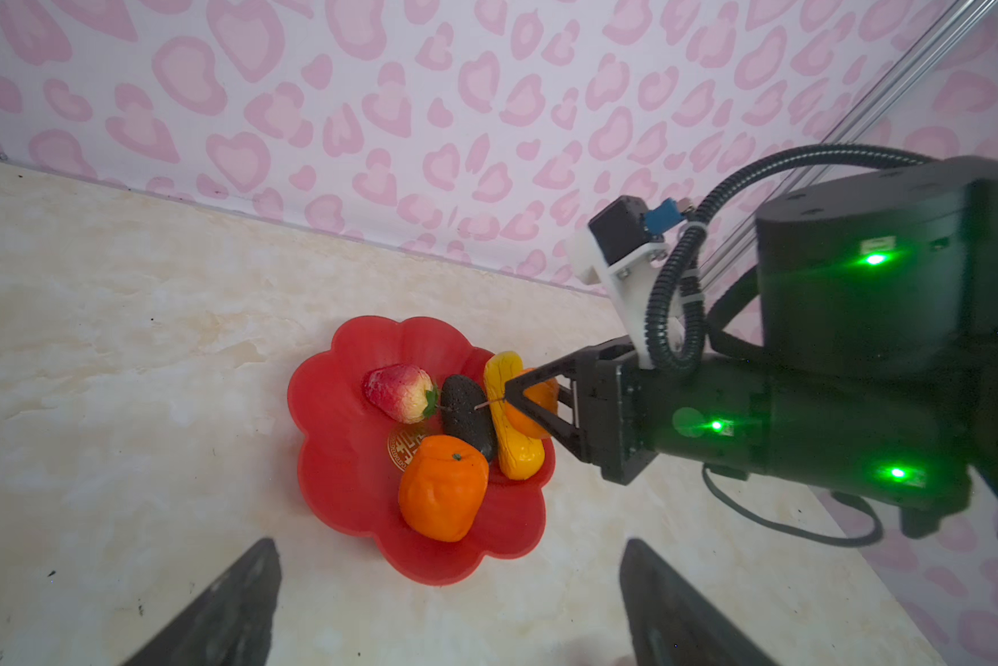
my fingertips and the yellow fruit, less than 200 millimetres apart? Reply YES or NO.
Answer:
NO
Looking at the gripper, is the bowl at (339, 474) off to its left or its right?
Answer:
left
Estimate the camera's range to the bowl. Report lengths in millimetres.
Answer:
314
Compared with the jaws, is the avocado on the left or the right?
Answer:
right
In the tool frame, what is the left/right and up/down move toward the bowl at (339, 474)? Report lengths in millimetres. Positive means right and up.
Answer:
[-85, -144]
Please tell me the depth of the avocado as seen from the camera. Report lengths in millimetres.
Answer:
377
